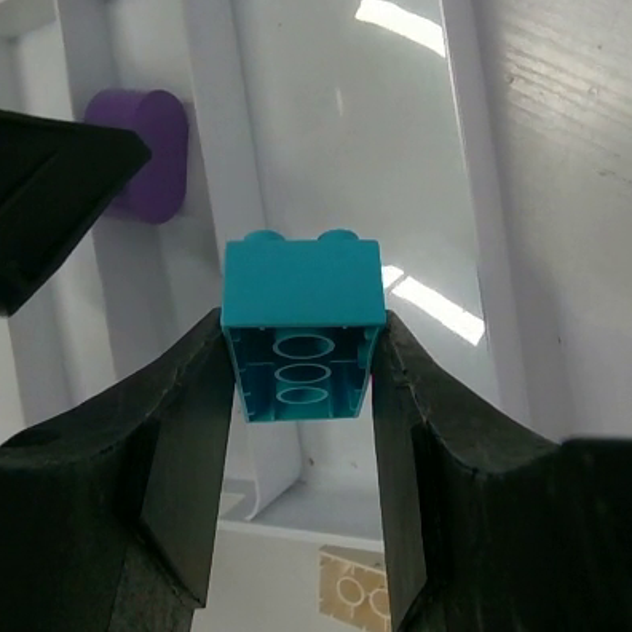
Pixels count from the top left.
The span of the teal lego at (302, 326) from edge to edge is 3 cm.
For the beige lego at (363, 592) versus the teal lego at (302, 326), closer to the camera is the teal lego.
